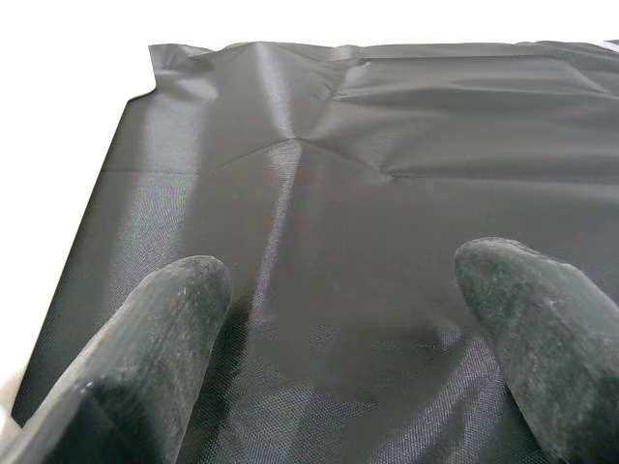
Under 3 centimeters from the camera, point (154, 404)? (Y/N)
N
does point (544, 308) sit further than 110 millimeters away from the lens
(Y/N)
N
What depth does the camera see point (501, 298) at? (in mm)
80
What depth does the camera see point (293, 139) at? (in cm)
19.0
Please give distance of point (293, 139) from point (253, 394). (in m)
0.126
